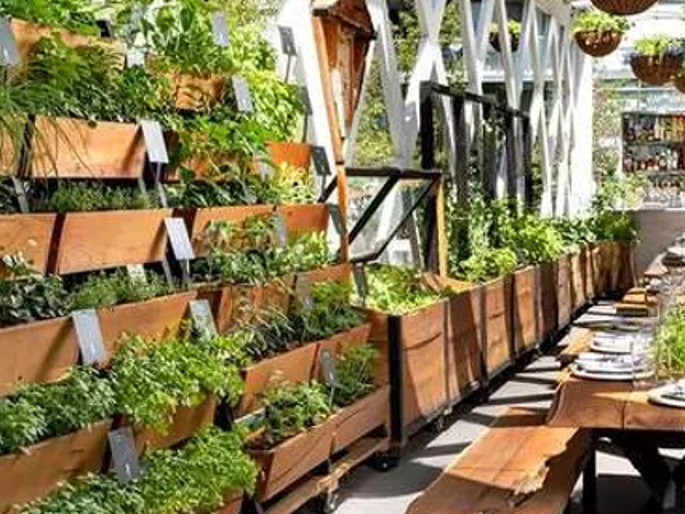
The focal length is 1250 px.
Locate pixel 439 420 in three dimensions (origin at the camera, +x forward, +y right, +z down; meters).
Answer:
(7.16, 0.56, 0.93)

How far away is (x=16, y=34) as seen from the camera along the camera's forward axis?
3501 mm

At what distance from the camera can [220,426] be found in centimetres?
433

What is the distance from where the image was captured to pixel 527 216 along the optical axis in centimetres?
1198

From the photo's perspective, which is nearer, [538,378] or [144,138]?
[144,138]

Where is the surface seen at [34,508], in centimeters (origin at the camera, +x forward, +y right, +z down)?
(331, -77, 63)

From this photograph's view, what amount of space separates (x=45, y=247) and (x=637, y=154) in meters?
18.4

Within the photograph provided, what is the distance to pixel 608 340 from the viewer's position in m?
5.37

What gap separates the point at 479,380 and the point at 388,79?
2.16m

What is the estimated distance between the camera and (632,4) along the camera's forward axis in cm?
843

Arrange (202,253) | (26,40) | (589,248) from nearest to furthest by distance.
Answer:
(26,40) < (202,253) < (589,248)

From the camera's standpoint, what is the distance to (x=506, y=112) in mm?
12393

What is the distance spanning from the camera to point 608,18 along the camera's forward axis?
528 inches

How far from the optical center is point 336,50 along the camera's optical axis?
665 cm

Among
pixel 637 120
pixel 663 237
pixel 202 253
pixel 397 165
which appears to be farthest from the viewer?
pixel 637 120

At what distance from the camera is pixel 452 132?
380 inches

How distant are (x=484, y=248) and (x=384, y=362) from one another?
362 centimetres

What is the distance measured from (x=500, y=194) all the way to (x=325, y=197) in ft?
22.7

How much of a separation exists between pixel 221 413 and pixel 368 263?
9.25ft

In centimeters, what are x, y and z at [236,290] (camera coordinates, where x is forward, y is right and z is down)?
(463, -38, 12)

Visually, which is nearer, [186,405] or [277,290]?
[186,405]

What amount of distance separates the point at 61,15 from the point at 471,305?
4.48m
